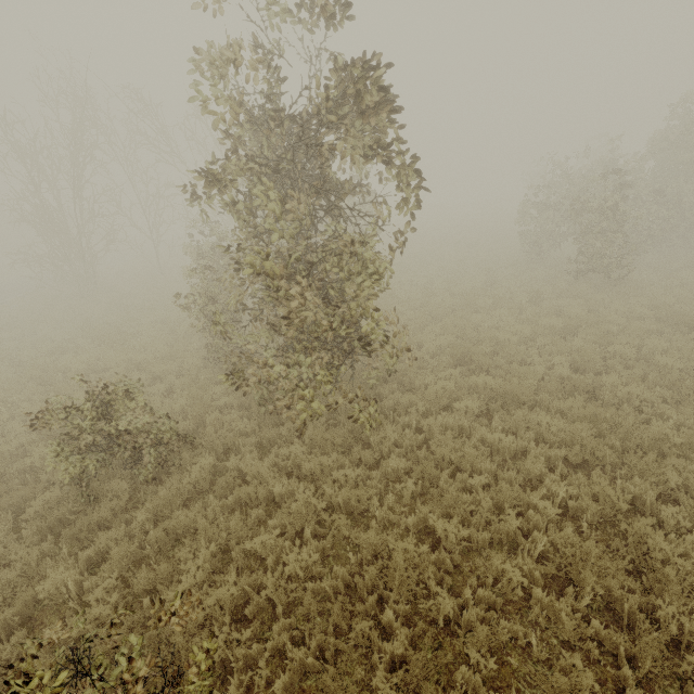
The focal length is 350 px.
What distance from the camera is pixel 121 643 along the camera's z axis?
8.48 feet

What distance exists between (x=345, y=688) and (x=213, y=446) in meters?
4.86

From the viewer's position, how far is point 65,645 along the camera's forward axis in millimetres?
4355

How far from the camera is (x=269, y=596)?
4805 mm

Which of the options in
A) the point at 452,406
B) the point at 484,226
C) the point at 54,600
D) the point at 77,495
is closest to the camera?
the point at 54,600

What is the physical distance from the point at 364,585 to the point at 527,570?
213 centimetres

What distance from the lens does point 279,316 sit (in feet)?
25.1

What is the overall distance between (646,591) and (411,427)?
172 inches

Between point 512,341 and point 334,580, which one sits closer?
point 334,580

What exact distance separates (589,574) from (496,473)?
7.14ft

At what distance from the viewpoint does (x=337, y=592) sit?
4773 millimetres

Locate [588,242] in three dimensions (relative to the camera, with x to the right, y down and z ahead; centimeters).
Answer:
(964, -418, 1386)

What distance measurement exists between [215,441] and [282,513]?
253 cm

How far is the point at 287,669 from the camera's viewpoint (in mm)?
3809

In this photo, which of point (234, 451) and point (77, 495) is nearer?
point (77, 495)

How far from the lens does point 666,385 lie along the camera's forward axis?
798cm

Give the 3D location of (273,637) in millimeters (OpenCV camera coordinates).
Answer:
(-891, 3530, 4223)

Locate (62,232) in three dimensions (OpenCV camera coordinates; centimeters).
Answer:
(-1600, -643, 1950)

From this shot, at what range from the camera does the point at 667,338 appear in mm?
10258

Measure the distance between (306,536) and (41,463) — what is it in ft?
19.7

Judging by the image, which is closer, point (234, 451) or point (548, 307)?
point (234, 451)

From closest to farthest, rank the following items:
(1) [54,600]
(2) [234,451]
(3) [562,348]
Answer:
(1) [54,600] < (2) [234,451] < (3) [562,348]
